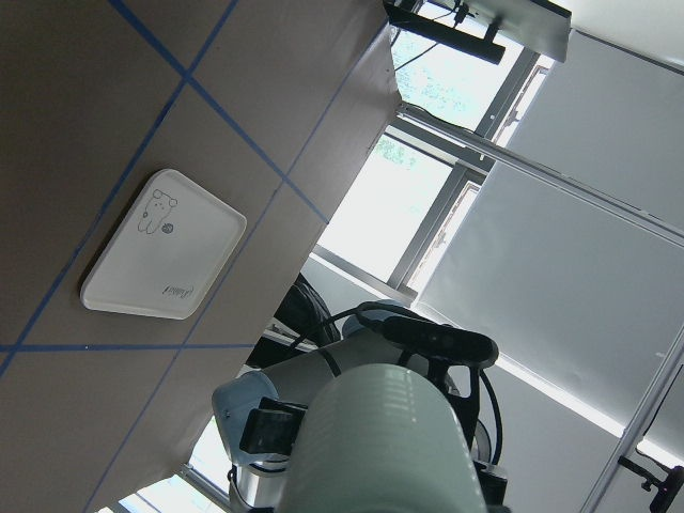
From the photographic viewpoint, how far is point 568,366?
7.118 feet

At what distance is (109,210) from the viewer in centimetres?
62.8

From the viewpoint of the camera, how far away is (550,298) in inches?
87.82

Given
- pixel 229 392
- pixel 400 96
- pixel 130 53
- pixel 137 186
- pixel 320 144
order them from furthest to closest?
pixel 400 96 > pixel 320 144 > pixel 137 186 > pixel 130 53 > pixel 229 392

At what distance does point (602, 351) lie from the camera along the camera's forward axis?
2141mm

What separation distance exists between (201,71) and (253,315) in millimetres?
717

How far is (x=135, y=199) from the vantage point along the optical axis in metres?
0.658

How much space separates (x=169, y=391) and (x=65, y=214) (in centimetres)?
58.1

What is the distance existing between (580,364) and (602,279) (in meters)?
0.387

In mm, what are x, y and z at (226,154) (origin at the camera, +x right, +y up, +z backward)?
(-183, 165, -783)

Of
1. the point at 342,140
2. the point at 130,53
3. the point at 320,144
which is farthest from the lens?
the point at 342,140

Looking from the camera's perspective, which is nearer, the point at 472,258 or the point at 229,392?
the point at 229,392

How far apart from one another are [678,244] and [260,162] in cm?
101.3

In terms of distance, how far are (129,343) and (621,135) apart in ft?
7.735

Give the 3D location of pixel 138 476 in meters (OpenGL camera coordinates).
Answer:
(-0.467, -0.499, -1.136)

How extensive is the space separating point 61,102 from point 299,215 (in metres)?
0.696

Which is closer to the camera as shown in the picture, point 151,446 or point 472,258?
point 151,446

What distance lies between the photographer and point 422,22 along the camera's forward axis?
3.744ft

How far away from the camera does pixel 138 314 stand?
0.787 meters

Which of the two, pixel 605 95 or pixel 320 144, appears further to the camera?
pixel 605 95

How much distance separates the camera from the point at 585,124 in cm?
238.4

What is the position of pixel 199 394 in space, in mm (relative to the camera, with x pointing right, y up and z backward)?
(-344, -329, -1197)

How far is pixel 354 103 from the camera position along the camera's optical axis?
1105mm
